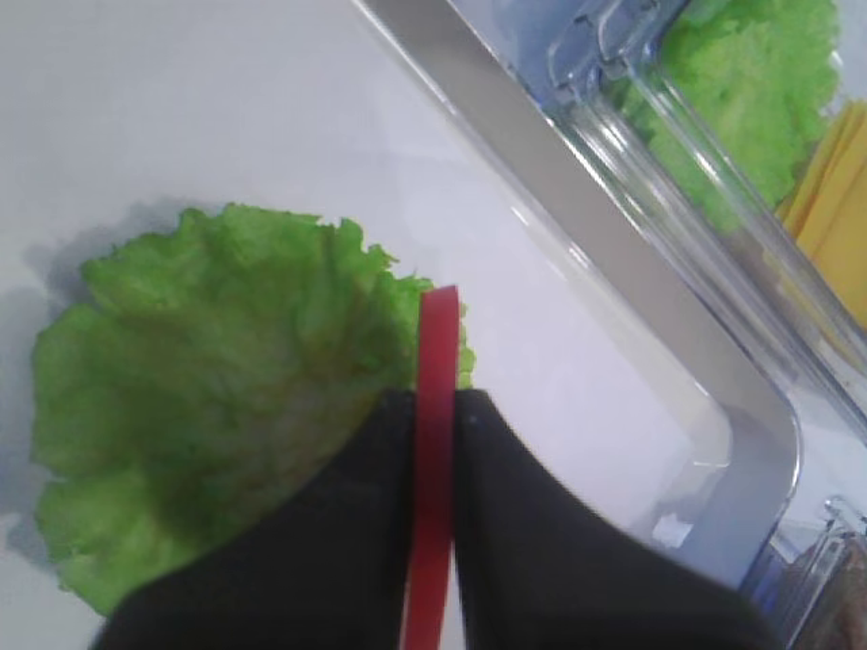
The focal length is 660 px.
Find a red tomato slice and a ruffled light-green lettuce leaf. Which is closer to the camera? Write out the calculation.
Red tomato slice: pixel (439, 352), depth ≈ 12.1 cm
Ruffled light-green lettuce leaf: pixel (205, 393), depth ≈ 14.5 cm
Comparison: 12.1 < 14.5
Closer to the camera: red tomato slice
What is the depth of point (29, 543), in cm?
16.1
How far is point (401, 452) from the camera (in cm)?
9.4
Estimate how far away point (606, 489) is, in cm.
25.1
